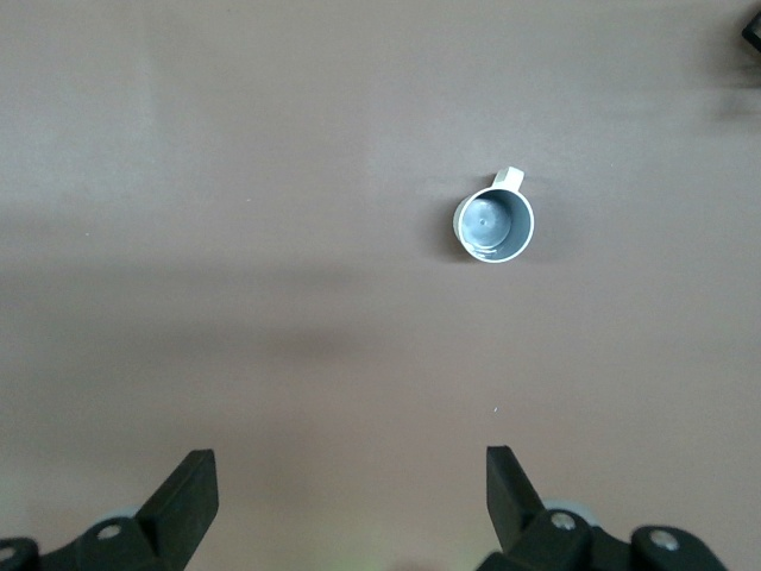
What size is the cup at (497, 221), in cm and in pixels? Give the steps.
Actual size ≈ 9.5 cm
Edge pixels: (465, 247), (526, 199)
Size in pixels = sqrt((526 - 465)^2 + (247 - 199)^2) = 78 px
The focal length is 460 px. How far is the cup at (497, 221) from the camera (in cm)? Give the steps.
Depth = focal length * actual size / size in pixels = 460 * 9.5 / 78 = 56.0 cm
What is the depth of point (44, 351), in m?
0.667
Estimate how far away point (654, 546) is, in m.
0.094
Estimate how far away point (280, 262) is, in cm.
62.3
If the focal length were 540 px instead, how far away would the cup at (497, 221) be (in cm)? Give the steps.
Depth = focal length * actual size / size in pixels = 540 * 9.5 / 78 = 65.8 cm
